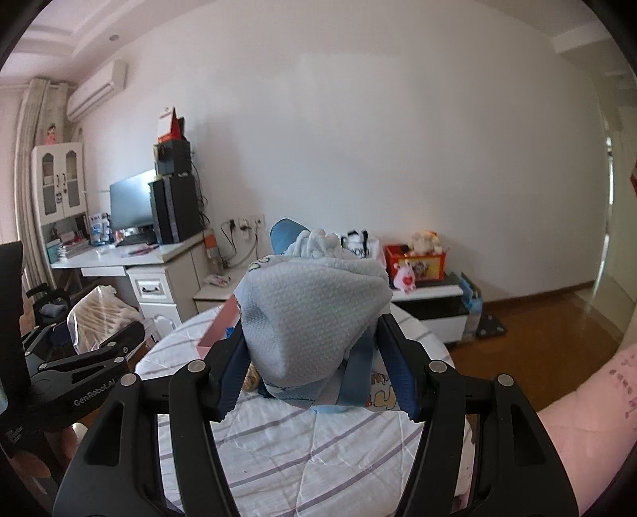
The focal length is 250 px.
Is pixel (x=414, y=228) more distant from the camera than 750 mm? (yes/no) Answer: Yes.
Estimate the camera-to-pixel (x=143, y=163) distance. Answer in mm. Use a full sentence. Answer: Pixel (x=143, y=163) lies at roughly 1403 mm from the camera.
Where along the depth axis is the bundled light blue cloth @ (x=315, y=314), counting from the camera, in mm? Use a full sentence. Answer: From the viewpoint of this photo, the bundled light blue cloth @ (x=315, y=314) is 89 mm away.
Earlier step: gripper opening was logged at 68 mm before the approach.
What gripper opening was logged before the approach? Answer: The logged gripper opening was 68 mm.
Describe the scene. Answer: A black gripper is over a bed with a white striped quilt in a bedroom. Behind it are a desk with a monitor and black speakers, a white glass-door cabinet, and a low unit with soft toys on it. An air conditioner hangs high on the plain white wall, and the floor at right is brown.
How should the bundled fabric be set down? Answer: Lower it gently, then release.
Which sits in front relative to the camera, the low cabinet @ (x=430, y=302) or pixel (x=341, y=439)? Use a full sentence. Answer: Looking at the low cabinet @ (x=430, y=302) and pixel (x=341, y=439), what sits nearer the lens is pixel (x=341, y=439).
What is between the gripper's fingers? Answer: A bundle of pale blue fabric
